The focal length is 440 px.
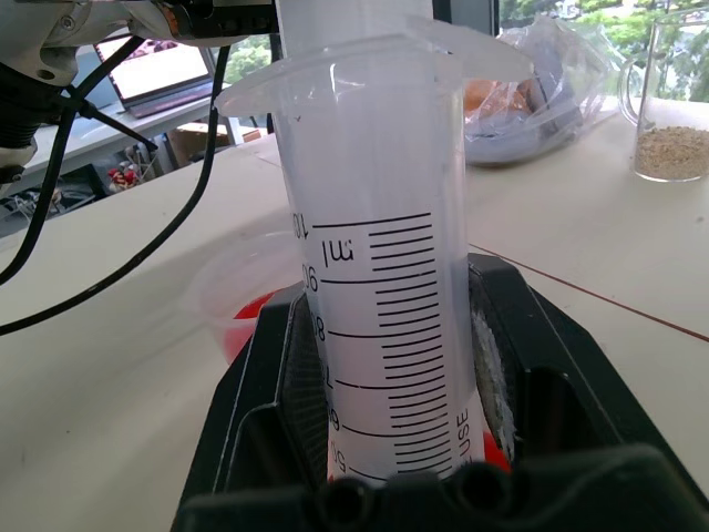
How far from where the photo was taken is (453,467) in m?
0.084

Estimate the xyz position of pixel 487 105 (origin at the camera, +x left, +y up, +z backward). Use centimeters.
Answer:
(-13.8, 15.8, -43.5)

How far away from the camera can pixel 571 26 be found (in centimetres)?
46.1

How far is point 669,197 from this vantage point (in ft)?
1.136

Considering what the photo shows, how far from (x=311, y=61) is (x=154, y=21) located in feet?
0.549

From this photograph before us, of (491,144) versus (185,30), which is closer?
(185,30)

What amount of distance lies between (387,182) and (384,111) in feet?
0.037

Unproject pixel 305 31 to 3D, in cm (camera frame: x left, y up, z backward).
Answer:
(0.7, 3.9, -7.4)

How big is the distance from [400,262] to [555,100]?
1.384 ft

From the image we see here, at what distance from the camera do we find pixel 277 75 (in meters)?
0.072

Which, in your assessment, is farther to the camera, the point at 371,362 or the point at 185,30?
the point at 185,30

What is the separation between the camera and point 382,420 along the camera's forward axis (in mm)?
80

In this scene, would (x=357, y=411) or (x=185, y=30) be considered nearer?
(x=357, y=411)

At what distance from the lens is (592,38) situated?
18.17 inches

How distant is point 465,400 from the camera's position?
8.4cm

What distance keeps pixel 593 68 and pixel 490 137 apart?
0.409 ft

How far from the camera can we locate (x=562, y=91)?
1.360 ft

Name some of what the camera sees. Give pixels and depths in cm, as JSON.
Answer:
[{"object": "printed barrel", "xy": [377, 278], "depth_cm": 7.3}]
